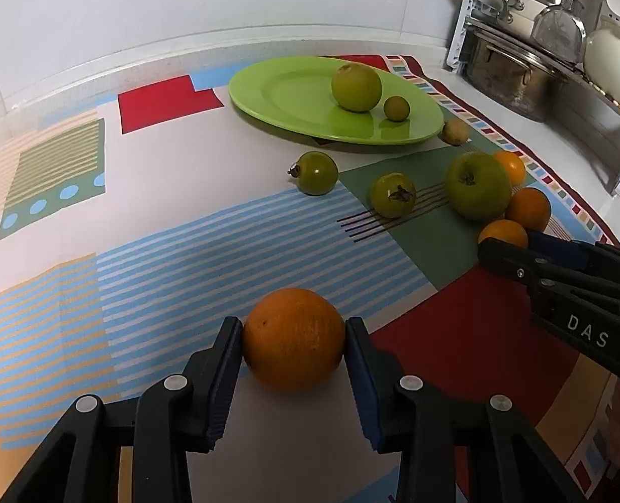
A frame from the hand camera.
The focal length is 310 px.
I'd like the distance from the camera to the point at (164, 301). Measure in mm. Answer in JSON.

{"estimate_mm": 141}

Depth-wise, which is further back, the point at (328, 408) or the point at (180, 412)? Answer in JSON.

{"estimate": "point at (328, 408)"}

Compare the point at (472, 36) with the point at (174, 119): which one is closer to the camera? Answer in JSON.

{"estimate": "point at (174, 119)"}

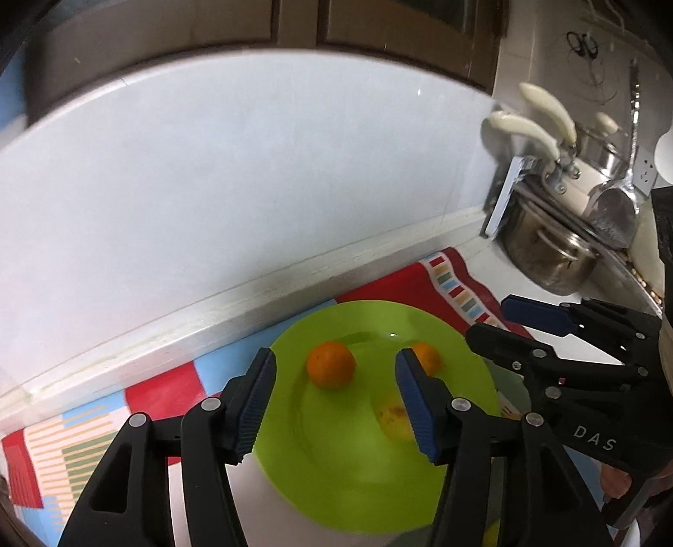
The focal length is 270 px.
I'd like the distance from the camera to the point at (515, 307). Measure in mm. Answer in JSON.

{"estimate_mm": 147}

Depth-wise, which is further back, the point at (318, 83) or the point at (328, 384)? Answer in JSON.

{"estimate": "point at (328, 384)"}

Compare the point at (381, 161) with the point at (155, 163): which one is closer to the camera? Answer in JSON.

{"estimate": "point at (155, 163)"}

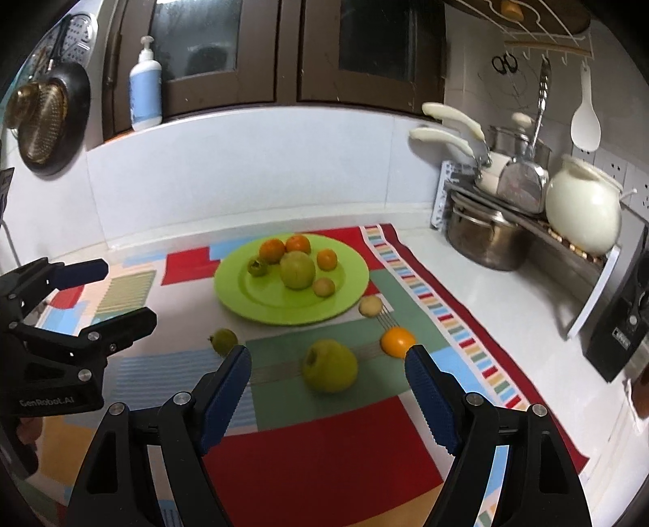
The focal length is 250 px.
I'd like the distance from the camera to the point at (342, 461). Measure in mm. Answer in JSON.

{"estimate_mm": 162}

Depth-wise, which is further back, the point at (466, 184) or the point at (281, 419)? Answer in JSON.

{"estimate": "point at (466, 184)"}

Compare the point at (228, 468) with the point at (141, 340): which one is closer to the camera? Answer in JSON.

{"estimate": "point at (228, 468)"}

